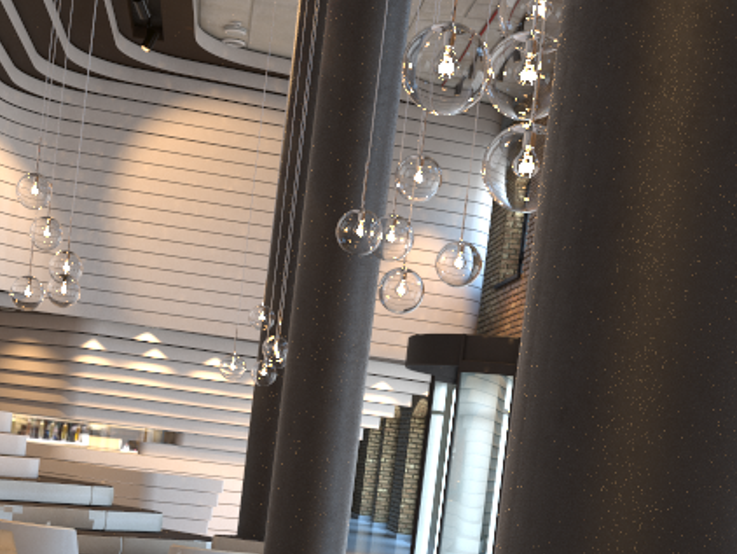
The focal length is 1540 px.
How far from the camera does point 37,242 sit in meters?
7.61

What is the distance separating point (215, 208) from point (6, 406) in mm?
3734

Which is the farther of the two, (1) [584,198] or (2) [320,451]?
(2) [320,451]

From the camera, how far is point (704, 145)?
159 cm

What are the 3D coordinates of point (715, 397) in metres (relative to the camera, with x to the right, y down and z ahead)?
(0.34, 0.12, 1.56)

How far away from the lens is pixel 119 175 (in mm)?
19045

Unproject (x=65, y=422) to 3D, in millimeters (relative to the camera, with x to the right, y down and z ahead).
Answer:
(-3939, 1864, 19776)

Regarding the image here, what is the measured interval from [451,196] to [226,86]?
327 centimetres

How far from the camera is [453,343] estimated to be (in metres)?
16.2

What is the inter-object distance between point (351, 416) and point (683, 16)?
5.39m

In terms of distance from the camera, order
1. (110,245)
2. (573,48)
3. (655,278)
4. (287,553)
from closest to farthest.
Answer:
1. (655,278)
2. (573,48)
3. (287,553)
4. (110,245)

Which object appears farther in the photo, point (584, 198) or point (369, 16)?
point (369, 16)

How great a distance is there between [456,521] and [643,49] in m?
14.4

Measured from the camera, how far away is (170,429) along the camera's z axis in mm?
20033

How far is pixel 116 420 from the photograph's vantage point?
1965 centimetres

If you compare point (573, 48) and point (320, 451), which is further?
point (320, 451)

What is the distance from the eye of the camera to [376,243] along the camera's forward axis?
5.66 m

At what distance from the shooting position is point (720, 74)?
160 cm

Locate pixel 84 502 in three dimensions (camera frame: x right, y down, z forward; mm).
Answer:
(-2337, 1843, 12470)

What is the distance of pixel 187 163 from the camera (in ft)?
63.4

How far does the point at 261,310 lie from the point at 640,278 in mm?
8445

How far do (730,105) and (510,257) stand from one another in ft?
64.1

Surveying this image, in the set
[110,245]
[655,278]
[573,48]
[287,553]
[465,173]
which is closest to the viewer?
[655,278]
